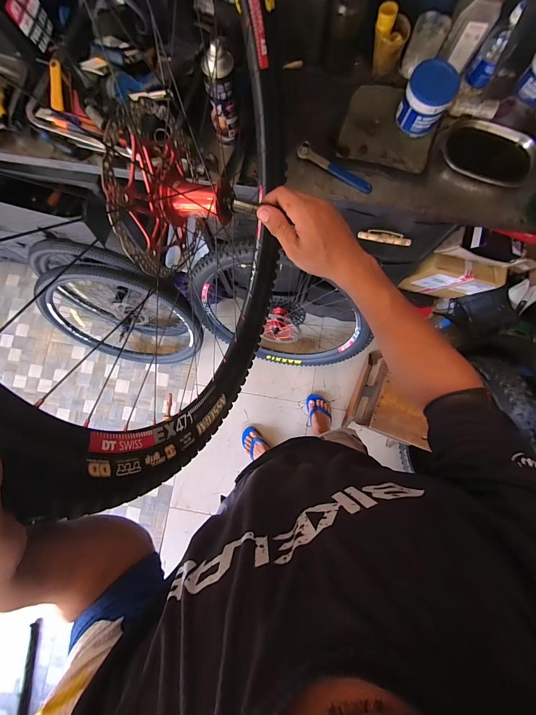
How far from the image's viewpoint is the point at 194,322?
4.034 feet

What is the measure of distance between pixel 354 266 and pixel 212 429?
34.3 cm

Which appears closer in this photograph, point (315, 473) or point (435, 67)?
point (315, 473)

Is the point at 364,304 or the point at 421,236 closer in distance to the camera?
the point at 364,304

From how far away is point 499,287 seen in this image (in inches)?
40.75

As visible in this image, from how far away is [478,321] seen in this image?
3.914ft

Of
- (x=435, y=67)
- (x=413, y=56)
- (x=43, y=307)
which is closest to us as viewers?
(x=435, y=67)

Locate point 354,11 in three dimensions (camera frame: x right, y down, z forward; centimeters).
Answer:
(17.7, -71.0, 59.9)

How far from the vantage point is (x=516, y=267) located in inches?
42.15

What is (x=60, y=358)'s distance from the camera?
152.1 cm

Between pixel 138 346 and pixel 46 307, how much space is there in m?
0.42

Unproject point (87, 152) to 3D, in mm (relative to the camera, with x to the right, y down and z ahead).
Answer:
(-439, -497, 708)

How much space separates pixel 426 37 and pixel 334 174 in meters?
0.35

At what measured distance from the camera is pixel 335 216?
1.118ft

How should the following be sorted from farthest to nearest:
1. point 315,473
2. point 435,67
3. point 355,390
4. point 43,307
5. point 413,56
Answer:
1. point 355,390
2. point 43,307
3. point 413,56
4. point 435,67
5. point 315,473

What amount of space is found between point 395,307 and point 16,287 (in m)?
1.90

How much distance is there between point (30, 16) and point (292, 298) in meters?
0.91

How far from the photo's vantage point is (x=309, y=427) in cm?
142.0

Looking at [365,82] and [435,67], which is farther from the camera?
[365,82]

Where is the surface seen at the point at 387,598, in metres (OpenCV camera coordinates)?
(0.074, 0.148, 0.179)

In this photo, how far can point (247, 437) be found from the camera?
1413 millimetres

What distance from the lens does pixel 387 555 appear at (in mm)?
202

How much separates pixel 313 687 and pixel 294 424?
52.13 inches
